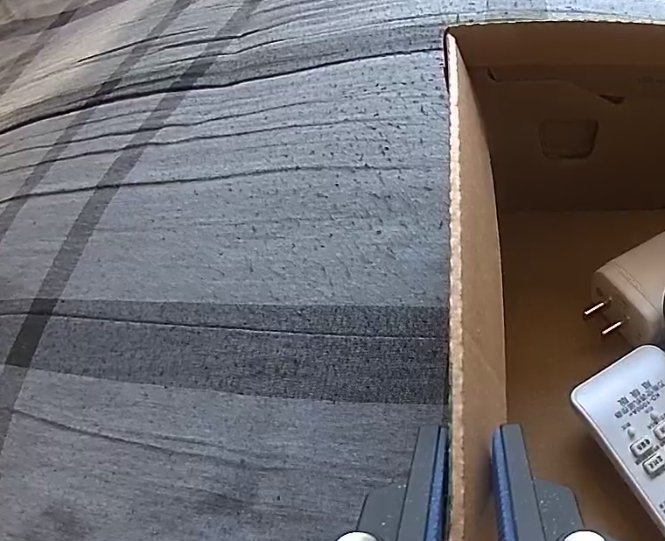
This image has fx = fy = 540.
(1) Estimate the real-world distance between point (384,460) and point (298,396). Use centimeters. Roughly is fine.
Solution: 5 cm
(2) Estimate the real-world distance between point (148,105) and point (499,103). Use centimeters. Roughly is fine.
Solution: 36 cm
(3) Estimate the real-world distance between point (455,45) and point (388,282). Use centimeters. Roughly is fine.
Solution: 12 cm
(4) Compute the depth of point (388,282) in camera coordinates. Use centimeters. Roughly is fine.
Solution: 28 cm
(5) Camera-to-point (455,45) range in centimeters? Roughly is fine.
Solution: 21 cm
